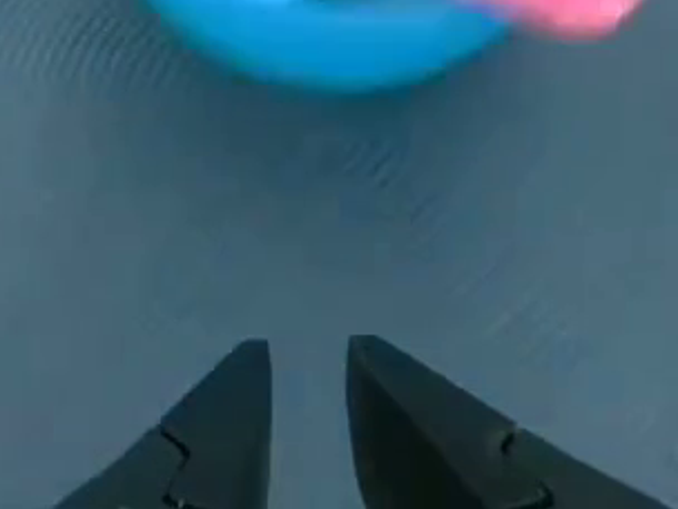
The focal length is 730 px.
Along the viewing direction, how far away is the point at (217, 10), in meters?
0.202 meters.
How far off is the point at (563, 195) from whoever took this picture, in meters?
0.262 meters.
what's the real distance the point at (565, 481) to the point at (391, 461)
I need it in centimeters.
2.3 centimeters.
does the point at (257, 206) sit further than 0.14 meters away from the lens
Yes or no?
Yes.
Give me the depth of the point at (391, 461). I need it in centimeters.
8.5 centimeters.
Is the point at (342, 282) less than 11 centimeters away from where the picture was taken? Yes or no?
No.
